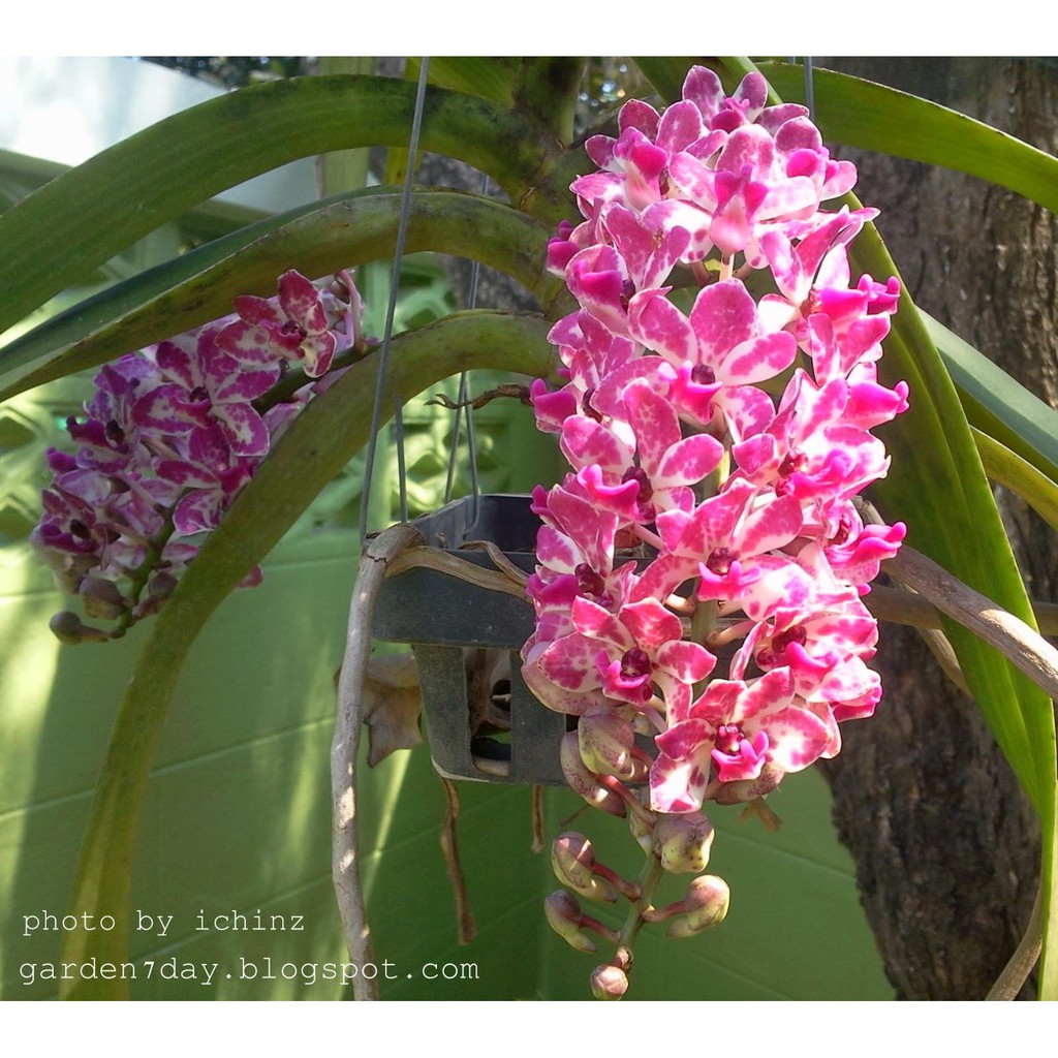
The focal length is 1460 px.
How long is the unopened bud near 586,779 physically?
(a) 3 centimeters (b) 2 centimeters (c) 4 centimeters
b
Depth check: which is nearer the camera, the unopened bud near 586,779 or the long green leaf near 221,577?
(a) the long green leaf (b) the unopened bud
b
